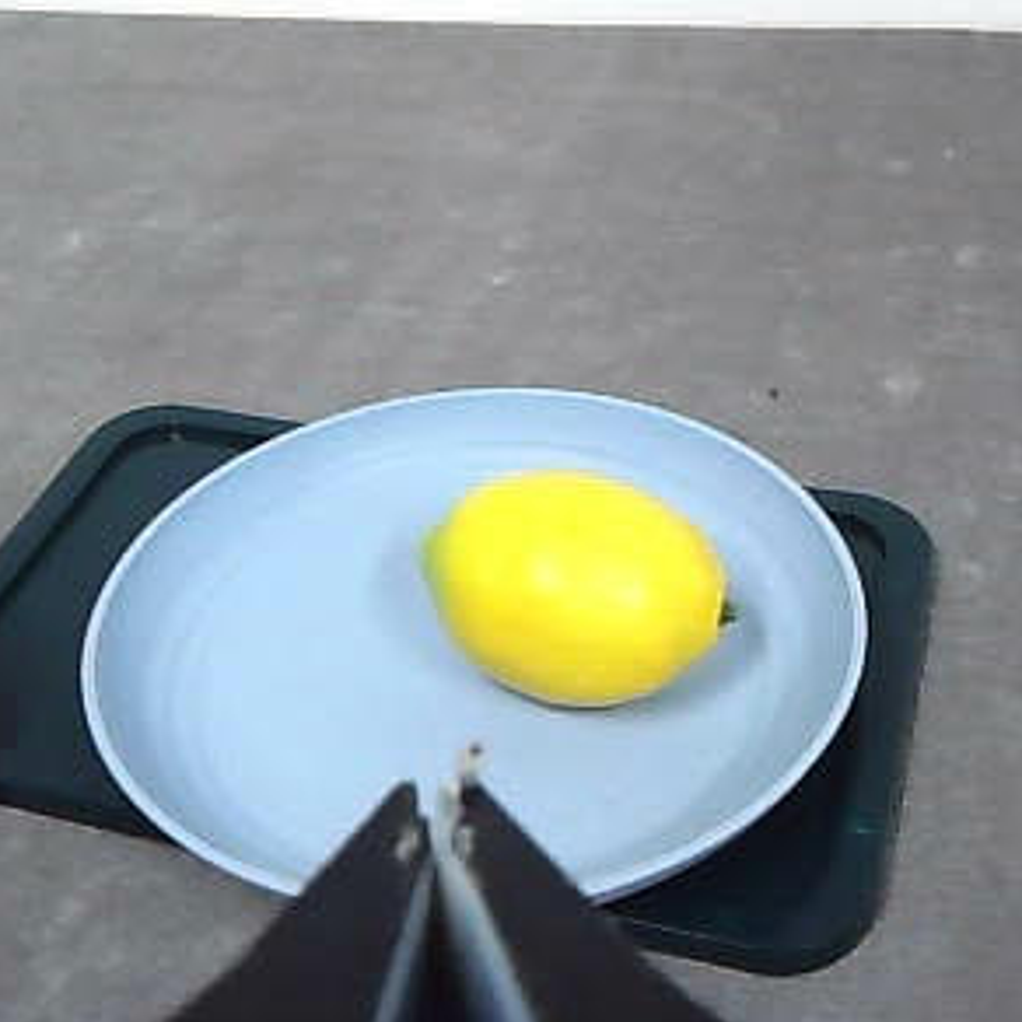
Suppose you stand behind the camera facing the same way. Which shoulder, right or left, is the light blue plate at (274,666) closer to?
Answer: Left
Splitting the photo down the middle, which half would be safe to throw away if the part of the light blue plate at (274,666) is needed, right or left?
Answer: Right
